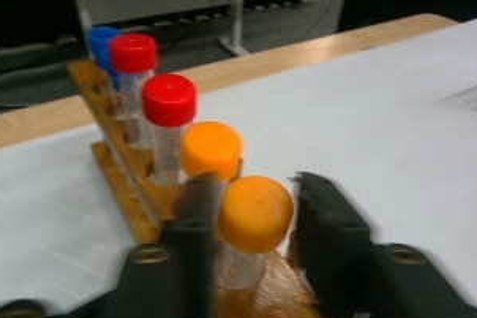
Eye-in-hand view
The breadth of the red cap seen at (169, 90) is about 0.02 meters.
From the viewpoint of this photo, the red cap seen at (169, 90) is 0.13 meters away.
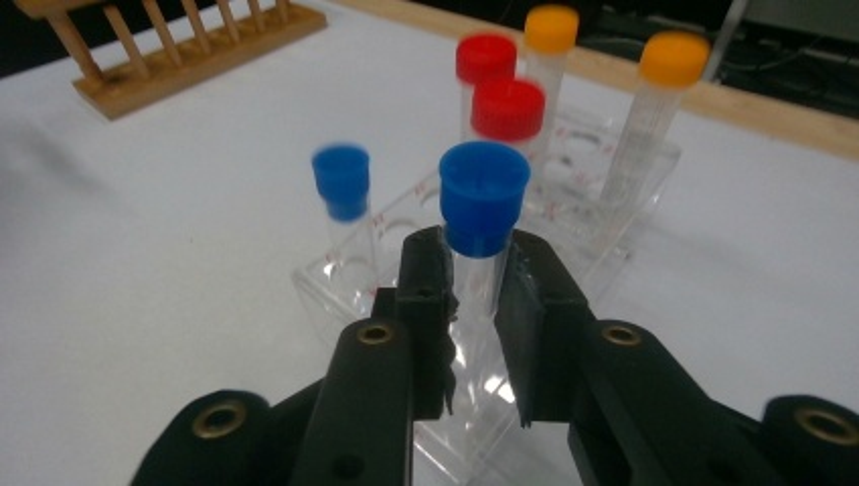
From the viewpoint of this photo, the wooden rack seen at (120, 88) is 0.38 meters away.
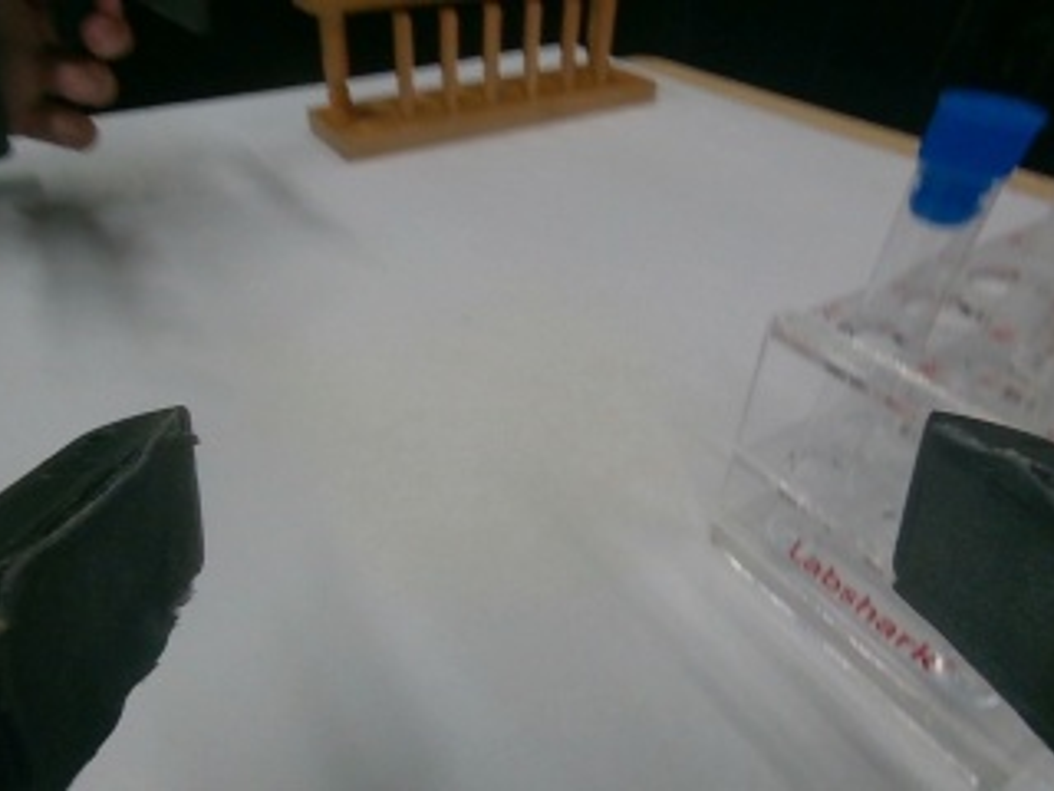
From the viewpoint of this photo, the blue cap seen at (986, 123) is 0.12 meters away.
